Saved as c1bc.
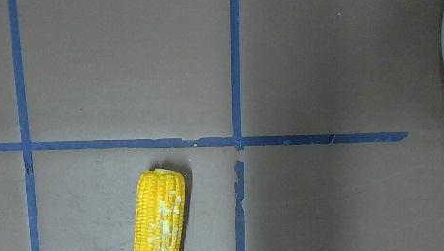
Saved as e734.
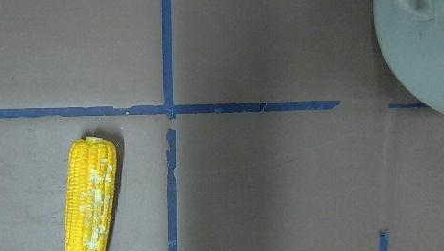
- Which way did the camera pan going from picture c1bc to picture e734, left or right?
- Right.
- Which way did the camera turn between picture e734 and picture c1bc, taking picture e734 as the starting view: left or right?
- Left.
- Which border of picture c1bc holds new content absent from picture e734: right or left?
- Left.
